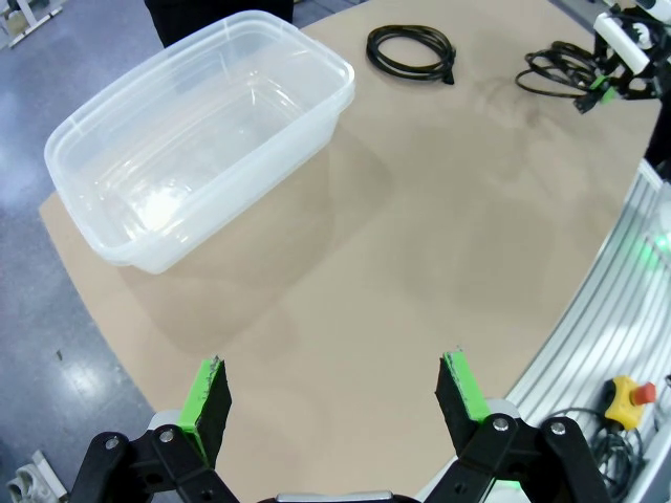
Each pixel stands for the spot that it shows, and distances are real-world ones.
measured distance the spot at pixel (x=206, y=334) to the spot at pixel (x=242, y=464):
0.146 m
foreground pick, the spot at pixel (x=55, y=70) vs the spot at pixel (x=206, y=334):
the spot at pixel (x=206, y=334)
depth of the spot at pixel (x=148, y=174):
0.441 m
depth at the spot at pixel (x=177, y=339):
0.387 m
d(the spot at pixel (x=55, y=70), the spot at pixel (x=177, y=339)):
2.222 m
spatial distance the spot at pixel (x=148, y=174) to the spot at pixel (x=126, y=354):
0.226 m
